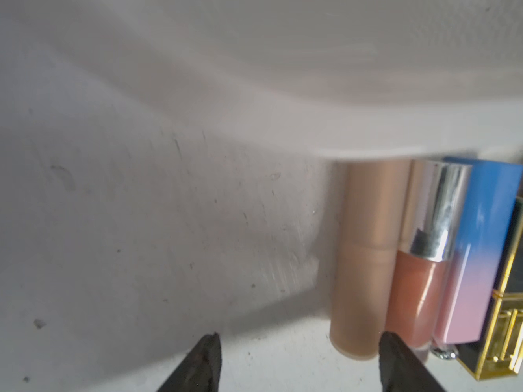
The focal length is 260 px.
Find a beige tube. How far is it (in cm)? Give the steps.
Location: (364, 256)
Opposite edges: (348, 357), (379, 161)
Span in pixels = √((379 - 348)² + (357 - 161)²) = 198 px
True span ≈ 7.2 cm
Distance = focal length · true span / span in pixels = 260 · 7.2 / 198 = 9.5 cm
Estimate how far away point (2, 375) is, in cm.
9.4
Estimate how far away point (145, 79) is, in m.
0.08
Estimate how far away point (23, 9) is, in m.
0.07
